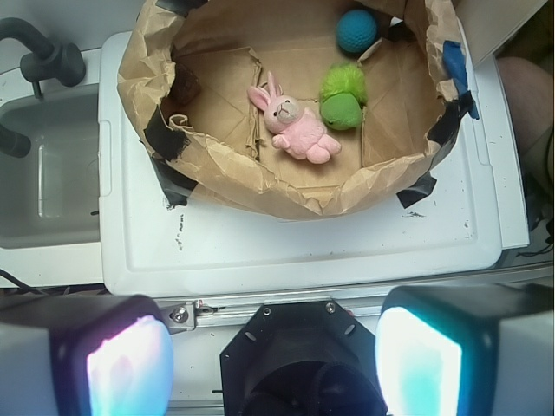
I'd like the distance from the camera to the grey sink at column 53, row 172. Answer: 0.389 m, roughly.
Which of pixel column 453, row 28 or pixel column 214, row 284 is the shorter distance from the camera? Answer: Pixel column 453, row 28.
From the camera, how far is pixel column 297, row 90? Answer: Looks like 0.303 m.
